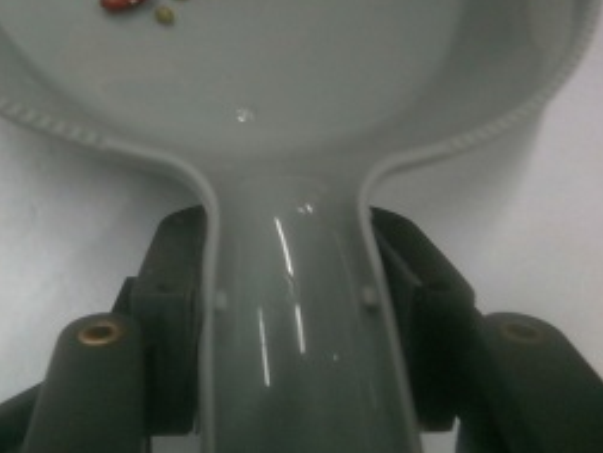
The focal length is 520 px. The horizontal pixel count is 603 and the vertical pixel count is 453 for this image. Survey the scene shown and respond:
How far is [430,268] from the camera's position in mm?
80

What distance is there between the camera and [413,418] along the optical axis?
0.07 meters

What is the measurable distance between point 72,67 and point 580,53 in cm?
12.4

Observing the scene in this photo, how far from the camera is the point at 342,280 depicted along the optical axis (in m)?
0.08

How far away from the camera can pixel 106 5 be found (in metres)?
0.13

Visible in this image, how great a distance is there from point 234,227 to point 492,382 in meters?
0.04

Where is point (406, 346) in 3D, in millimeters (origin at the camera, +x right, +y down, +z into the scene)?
(15, 17, 77)

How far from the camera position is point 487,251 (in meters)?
0.13

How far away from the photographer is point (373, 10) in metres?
0.15

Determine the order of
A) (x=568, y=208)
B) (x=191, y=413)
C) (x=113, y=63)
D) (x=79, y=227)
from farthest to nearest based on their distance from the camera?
(x=568, y=208)
(x=113, y=63)
(x=79, y=227)
(x=191, y=413)

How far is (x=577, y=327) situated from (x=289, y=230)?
81mm

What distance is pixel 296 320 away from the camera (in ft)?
0.26

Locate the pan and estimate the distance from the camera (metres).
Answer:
(263, 63), 0.134 metres

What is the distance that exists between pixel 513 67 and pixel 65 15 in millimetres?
114

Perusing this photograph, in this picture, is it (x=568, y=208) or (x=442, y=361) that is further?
(x=568, y=208)

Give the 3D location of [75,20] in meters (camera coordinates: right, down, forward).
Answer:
(-0.059, -0.054, 0.127)

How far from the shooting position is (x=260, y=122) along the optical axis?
0.12 meters

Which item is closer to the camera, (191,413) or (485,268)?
(191,413)
